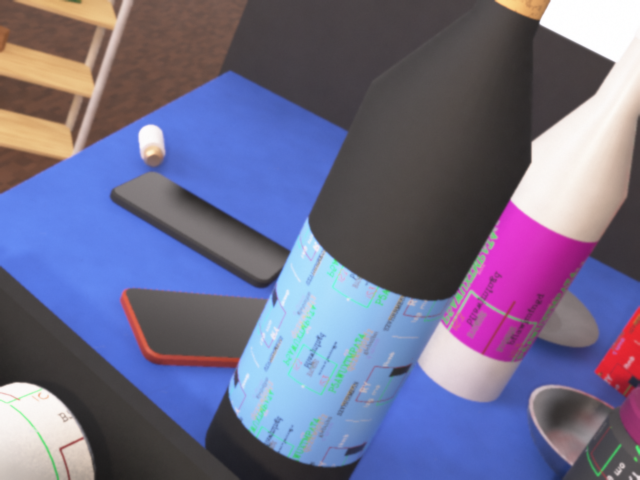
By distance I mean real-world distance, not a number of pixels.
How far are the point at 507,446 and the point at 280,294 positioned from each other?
0.27 m

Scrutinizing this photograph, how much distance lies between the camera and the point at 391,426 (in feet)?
2.11

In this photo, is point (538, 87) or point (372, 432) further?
point (538, 87)

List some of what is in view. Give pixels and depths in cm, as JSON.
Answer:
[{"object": "plug", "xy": [152, 146], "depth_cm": 81.8}]

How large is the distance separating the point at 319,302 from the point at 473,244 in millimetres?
81

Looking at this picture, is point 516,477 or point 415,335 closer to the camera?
point 415,335

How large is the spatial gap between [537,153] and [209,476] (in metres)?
0.35

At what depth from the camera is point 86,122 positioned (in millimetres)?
2036

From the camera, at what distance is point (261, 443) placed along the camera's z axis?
0.51 meters

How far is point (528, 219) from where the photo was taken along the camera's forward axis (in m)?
0.66

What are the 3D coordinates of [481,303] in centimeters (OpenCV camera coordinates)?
(11.7, 4.6, 68.5)

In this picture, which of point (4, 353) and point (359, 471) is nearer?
point (4, 353)

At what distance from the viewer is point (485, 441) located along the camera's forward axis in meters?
0.68

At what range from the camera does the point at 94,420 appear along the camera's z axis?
0.45 m

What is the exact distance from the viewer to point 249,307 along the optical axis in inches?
26.84

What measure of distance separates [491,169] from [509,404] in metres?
0.35

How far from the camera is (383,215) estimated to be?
446 millimetres

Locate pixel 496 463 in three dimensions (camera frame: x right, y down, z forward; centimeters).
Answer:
(12.3, 15.5, 65.8)
